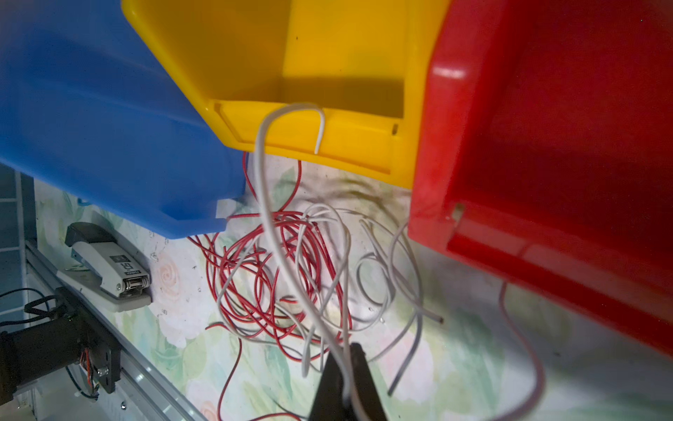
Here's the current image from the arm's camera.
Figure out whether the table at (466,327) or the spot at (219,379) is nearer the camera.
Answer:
table at (466,327)
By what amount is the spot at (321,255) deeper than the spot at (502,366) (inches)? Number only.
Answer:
1.5
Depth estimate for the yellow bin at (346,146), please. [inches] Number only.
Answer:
3.7
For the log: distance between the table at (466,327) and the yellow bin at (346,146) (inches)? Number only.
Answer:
3.8
